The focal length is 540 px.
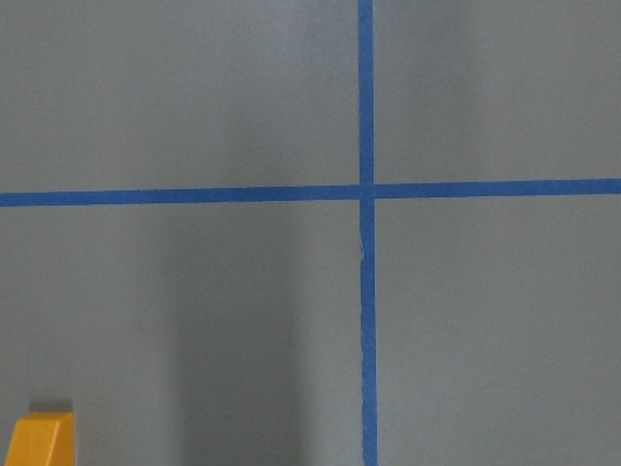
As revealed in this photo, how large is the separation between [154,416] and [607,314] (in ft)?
1.018

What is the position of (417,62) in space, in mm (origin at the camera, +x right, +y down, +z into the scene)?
(72, -115, 366)

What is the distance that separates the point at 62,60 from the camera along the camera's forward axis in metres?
0.385

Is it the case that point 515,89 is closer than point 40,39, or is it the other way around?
point 515,89

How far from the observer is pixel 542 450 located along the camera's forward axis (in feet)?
1.163

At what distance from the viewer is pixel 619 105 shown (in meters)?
0.356

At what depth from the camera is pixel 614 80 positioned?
357 mm

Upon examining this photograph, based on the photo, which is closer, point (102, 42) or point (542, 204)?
point (542, 204)

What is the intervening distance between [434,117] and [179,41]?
186 mm

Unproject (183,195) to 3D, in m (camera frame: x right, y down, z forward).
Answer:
(-0.089, -0.026, 0.376)

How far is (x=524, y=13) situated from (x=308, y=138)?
164mm

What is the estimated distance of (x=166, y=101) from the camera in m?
0.378

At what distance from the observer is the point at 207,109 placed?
1.234 feet

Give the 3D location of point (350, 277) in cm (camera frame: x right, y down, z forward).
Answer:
(2.7, 3.0, 36.6)

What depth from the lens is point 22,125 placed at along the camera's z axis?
0.386 meters

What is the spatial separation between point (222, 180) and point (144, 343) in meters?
0.127

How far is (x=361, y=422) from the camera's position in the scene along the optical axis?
363mm

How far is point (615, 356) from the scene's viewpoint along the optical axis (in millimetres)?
353

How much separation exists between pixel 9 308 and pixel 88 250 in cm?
7.2

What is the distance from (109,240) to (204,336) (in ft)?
0.318

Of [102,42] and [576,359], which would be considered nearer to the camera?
[576,359]
